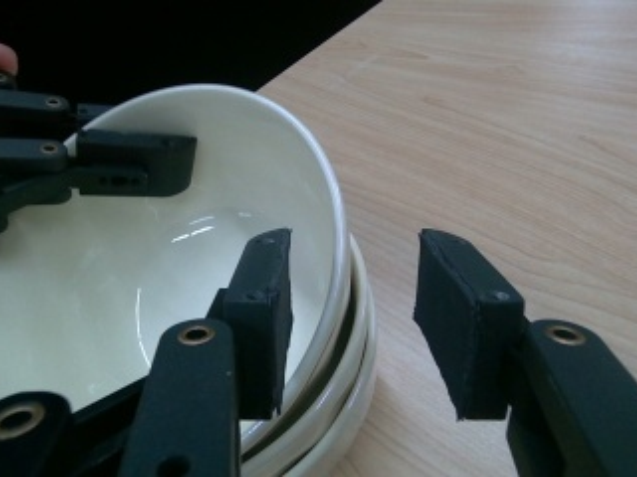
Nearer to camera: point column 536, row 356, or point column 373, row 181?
Looking at point column 536, row 356 and point column 373, row 181, what sits nearer the lens is point column 536, row 356.
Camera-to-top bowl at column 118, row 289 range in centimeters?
Measured from the camera, the top bowl at column 118, row 289 is 16.9 cm away.
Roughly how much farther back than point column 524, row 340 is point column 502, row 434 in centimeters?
With point column 524, row 340 set to zero depth, point column 502, row 434 sits at 10.0 cm.
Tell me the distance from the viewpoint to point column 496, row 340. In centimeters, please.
The camera sees point column 496, row 340 at a depth of 7.3 cm.
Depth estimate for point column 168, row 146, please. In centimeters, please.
Seen from the camera, point column 168, row 146 lies at a depth of 15.0 cm.
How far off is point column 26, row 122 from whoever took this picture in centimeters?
Point column 26, row 122 has a depth from the camera of 15.6 cm.
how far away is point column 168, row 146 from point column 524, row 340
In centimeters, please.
The distance of point column 524, row 340 from point column 168, row 146 is about 12.7 cm.
